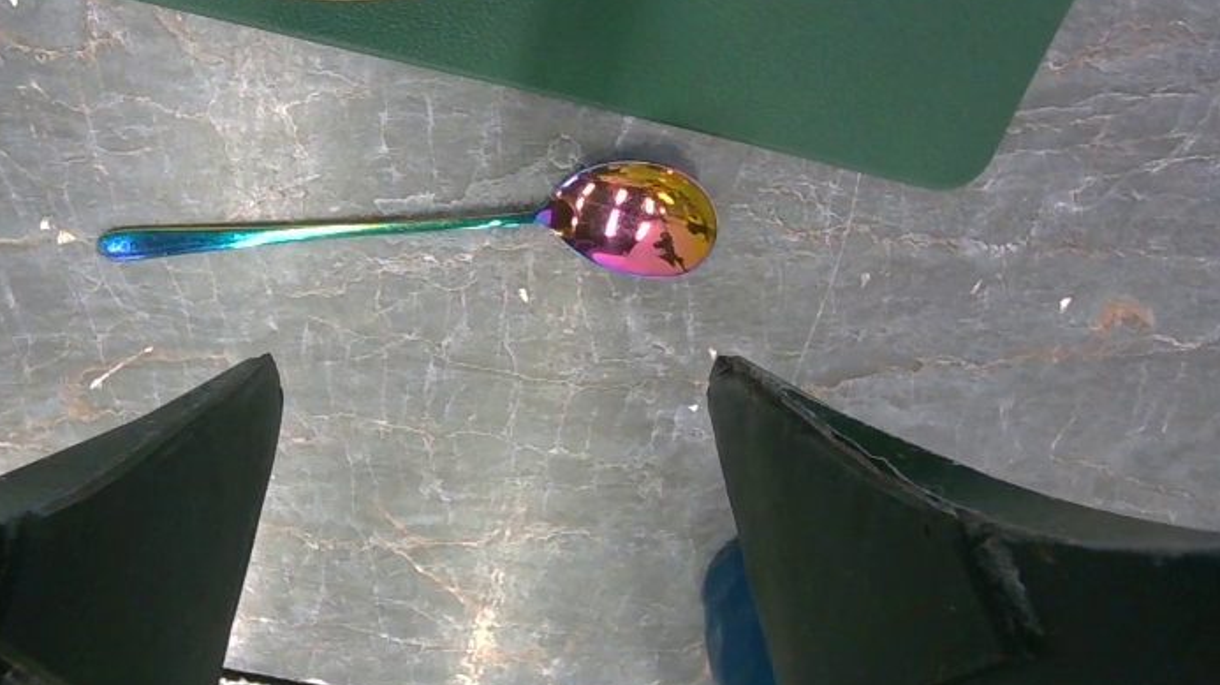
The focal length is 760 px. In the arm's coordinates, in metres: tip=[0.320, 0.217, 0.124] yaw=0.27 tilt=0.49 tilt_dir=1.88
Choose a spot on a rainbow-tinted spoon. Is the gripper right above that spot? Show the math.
Rainbow-tinted spoon: pixel (632, 213)
Going straight down, the gripper lands at: (504, 203)
Offset right in the image ≈ 0.040 m
Offset up in the image ≈ 0.005 m
Image right, in the arm's axes = (cos(yaw), sin(yaw)) = (cos(0.27), sin(0.27)) = (0.964, 0.267)
Image up, in the arm's axes = (-sin(yaw), cos(yaw)) = (-0.267, 0.964)
Move = offset right · image right + offset up · image up = 0.040 · (0.964, 0.267) + 0.005 · (-0.267, 0.964) = (0.037, 0.015) m
Target = tip + move = (0.320, 0.217) + (0.037, 0.015) = (0.357, 0.232) m
Distance to move = √(0.037² + 0.015²) = 0.040 m
Lined up (within 0.02 m)? 0.040 ≥ 0.02, so no
